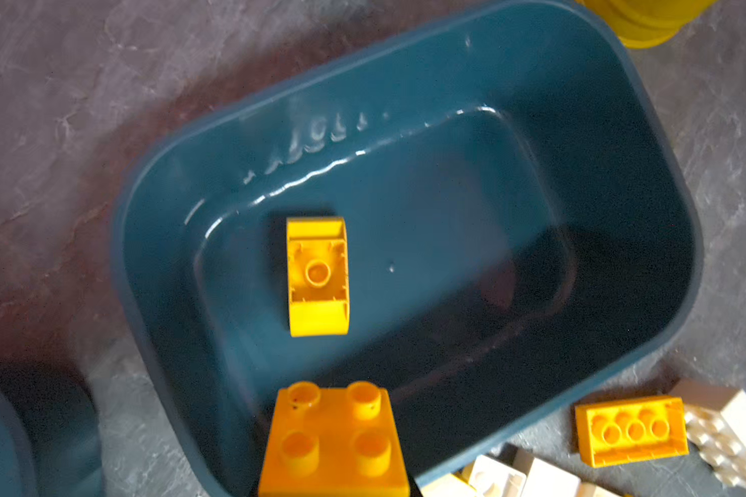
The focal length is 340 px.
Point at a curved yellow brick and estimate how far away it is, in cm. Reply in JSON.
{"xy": [316, 277], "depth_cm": 17.9}
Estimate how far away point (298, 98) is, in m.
0.144
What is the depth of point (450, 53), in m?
0.163
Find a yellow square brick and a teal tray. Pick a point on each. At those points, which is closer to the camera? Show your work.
Yellow square brick: at (334, 472), depth ≈ 7.3 cm
Teal tray: at (611, 156), depth ≈ 17.5 cm
Comparison: 7.3 < 17.5
Closer: yellow square brick
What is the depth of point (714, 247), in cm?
23.1
